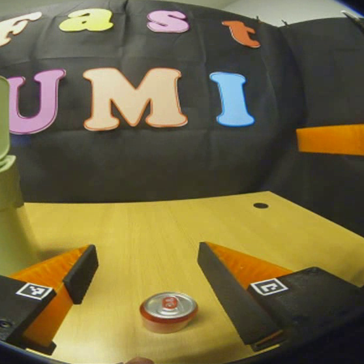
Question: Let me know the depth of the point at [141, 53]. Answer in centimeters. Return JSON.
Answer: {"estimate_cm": 58}

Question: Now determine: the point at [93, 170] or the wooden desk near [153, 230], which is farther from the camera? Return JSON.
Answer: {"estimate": "point at [93, 170]"}

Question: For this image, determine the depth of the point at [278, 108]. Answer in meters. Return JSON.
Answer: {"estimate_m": 0.68}

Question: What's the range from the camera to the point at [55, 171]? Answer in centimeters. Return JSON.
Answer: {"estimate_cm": 63}

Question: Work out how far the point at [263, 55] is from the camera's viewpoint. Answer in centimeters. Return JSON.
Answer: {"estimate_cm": 63}

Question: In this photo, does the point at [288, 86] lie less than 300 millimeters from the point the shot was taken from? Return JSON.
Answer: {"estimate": false}

